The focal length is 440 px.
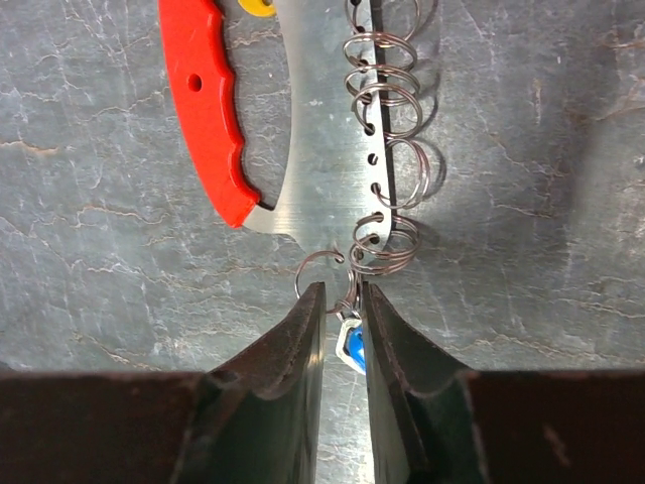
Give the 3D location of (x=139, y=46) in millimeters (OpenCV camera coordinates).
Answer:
(-78, -83, 190)

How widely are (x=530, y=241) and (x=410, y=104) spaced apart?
0.058 m

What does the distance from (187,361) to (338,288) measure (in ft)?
0.356

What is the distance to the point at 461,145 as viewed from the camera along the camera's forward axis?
13.6cm

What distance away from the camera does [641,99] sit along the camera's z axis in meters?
0.109

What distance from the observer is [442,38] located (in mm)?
129

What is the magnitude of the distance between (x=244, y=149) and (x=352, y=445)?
138mm

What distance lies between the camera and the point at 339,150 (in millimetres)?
154

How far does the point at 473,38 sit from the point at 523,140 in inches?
1.32

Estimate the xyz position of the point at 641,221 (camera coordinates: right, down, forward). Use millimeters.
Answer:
(90, -6, 117)

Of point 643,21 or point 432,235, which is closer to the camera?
point 643,21

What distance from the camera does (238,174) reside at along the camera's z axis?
0.179 meters

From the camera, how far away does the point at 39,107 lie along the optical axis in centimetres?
23.6

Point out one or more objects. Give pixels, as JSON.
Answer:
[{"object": "keyring", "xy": [326, 151]}]

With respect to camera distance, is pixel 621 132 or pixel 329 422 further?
pixel 329 422

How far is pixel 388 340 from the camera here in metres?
0.095

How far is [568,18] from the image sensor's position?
0.369 ft

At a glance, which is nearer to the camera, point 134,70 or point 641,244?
point 641,244
